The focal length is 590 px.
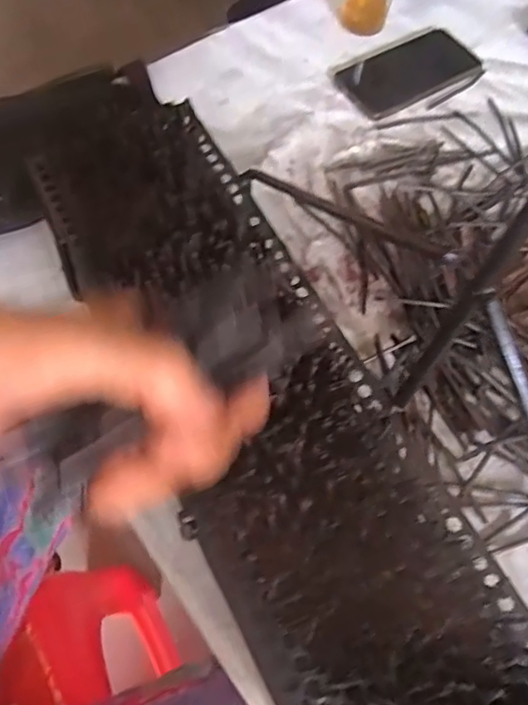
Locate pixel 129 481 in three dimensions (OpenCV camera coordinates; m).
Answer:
(-0.048, 0.045, 0.209)

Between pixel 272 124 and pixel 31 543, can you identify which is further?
pixel 272 124

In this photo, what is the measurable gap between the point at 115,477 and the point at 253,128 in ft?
1.57

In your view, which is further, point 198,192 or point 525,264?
point 525,264

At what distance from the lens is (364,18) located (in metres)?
0.68

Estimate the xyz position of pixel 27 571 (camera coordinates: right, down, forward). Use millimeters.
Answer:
(-193, 179, 485)

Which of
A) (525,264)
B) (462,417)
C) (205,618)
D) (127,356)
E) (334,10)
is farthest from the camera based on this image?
(334,10)

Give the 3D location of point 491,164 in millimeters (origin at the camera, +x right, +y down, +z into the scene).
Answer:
(234, -193, 598)

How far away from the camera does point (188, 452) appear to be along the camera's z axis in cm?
20.8

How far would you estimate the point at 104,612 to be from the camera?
66.9 centimetres

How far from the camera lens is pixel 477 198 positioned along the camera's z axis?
0.57 metres

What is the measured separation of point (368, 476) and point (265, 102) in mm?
452

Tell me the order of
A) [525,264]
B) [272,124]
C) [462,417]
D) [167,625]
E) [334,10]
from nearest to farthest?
1. [462,417]
2. [525,264]
3. [272,124]
4. [334,10]
5. [167,625]

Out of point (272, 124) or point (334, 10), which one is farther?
point (334, 10)

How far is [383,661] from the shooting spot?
0.949 feet

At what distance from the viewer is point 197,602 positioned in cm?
39.8

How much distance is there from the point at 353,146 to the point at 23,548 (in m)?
0.48

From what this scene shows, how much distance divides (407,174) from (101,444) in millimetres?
479

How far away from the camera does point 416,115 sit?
625 millimetres

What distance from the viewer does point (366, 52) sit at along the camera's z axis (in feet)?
2.19

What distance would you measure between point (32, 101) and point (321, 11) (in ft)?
1.28

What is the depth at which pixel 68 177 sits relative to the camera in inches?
16.99
